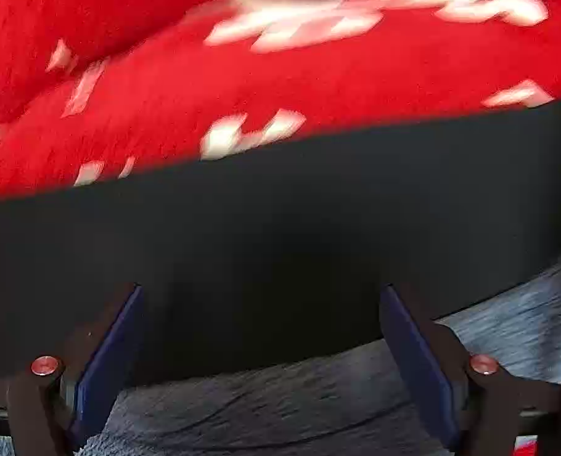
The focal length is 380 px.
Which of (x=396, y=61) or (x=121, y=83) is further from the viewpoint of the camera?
(x=121, y=83)

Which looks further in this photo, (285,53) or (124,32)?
(124,32)

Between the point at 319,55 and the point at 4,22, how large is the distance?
400 millimetres

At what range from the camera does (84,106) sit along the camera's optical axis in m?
0.346

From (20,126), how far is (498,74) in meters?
0.527

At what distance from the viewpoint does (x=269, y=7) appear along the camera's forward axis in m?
0.373

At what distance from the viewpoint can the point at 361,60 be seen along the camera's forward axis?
282 millimetres

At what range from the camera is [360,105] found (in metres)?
0.247

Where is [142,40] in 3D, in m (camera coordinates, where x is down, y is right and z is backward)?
(-0.219, -0.163, -0.389)

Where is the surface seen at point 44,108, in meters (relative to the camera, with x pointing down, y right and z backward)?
(-0.142, -0.292, -0.387)

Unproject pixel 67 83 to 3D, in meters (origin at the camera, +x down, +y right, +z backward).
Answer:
(-0.184, -0.279, -0.414)

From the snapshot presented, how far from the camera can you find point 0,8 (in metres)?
0.321

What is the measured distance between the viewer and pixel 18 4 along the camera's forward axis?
0.319m

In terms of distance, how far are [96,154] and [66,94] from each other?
181mm

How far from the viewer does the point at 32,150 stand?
324mm

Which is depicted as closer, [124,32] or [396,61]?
[396,61]

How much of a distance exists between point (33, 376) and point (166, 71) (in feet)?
1.126

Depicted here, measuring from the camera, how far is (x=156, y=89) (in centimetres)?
32.3

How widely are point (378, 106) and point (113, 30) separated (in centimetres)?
32.3

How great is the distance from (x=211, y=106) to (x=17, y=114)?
0.386 metres

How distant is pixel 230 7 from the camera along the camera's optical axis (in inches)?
14.47
